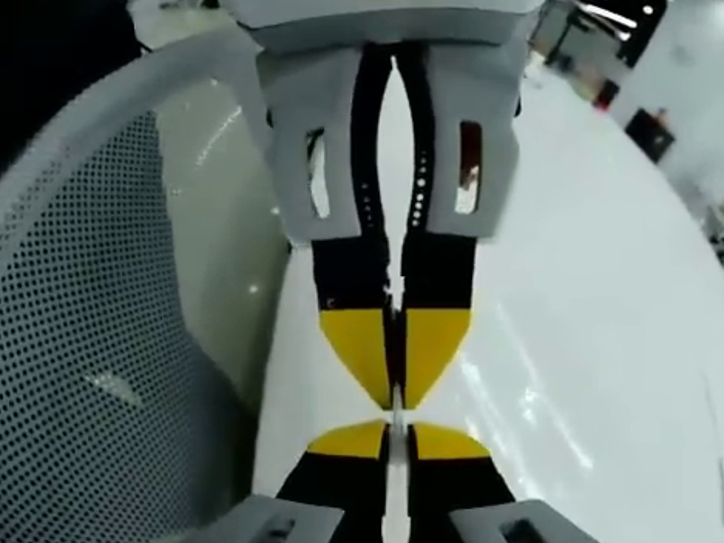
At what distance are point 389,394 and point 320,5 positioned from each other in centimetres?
12.4

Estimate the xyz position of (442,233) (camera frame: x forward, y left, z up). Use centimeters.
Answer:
(9.6, -2.4, 1.1)

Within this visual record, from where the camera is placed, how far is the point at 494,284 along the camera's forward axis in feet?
0.903

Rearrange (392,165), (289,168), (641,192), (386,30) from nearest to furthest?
(386,30) < (289,168) < (392,165) < (641,192)

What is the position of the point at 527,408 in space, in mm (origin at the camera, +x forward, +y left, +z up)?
(210, -123, -106)

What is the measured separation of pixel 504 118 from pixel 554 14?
5.435 m

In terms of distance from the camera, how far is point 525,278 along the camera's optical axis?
0.951 feet

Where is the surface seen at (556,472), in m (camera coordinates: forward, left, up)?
(0.179, -0.141, -0.156)

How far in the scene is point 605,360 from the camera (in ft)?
0.822

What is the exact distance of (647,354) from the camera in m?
0.267

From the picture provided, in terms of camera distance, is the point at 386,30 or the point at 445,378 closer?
the point at 386,30

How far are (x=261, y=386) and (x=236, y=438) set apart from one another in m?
0.039

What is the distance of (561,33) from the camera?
3.081 metres

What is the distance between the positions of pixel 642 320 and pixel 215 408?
460mm

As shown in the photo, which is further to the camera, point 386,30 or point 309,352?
point 309,352

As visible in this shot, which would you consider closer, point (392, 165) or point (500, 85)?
point (500, 85)

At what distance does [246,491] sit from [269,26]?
0.215 m

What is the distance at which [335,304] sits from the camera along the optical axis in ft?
0.353

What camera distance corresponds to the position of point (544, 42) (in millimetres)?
3365

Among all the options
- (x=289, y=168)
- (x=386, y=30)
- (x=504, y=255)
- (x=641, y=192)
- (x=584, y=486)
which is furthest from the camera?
(x=641, y=192)

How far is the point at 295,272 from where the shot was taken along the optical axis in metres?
0.240

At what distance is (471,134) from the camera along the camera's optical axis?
0.085 metres

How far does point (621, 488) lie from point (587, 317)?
0.185 meters
